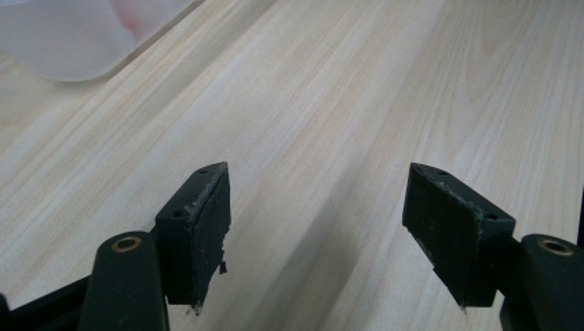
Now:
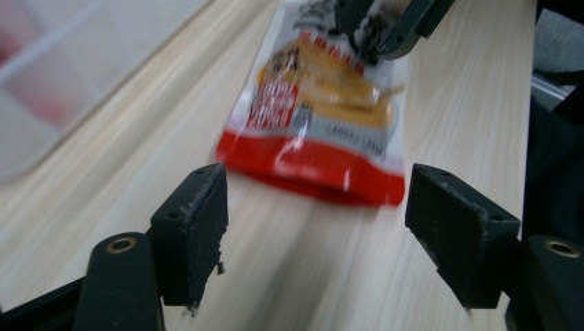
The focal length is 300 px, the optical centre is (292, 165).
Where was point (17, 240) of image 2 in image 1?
[94, 139]
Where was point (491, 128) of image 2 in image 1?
[555, 88]
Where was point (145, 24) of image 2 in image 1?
out of view
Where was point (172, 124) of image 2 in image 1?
[237, 52]
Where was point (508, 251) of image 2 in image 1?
on the gripper
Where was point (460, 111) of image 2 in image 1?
[523, 68]
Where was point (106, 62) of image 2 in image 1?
out of view
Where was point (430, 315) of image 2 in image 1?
hidden
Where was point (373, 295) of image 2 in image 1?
hidden
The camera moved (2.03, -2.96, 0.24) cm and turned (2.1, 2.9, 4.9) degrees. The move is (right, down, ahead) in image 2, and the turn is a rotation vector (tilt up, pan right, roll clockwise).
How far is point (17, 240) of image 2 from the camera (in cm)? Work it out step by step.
Match in image 1: (94, 139)
Lens distortion: small
Without the rotation = (94, 139) rotated by (-2.1, -2.9, -4.9) degrees = (71, 168)
Shift in y = 168 - 240 = -72 px
Pixels from centre = 168 - 165 = 3 px
Depth = (focal length · move down - pixels from centre · move ahead) / shift = (300 · (-2.96) - 3 · 0.24) / (-72) = (-888 - 0.72) / (-72) = -888.72 / (-72) = 12.3 cm
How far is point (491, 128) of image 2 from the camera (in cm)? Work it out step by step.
Match in image 1: (555, 88)
Lens distortion: small
Without the rotation = (555, 88) rotated by (-2.1, -2.9, -4.9) degrees = (520, 82)
Shift in y = 82 - 128 = -46 px
Pixels from centre = 82 - 165 = -83 px
Depth = (focal length · move down - pixels from centre · move ahead) / shift = (300 · (-2.96) - (-83) · 0.24) / (-46) = (-888 - (-19.92)) / (-46) = -868.08 / (-46) = 18.9 cm
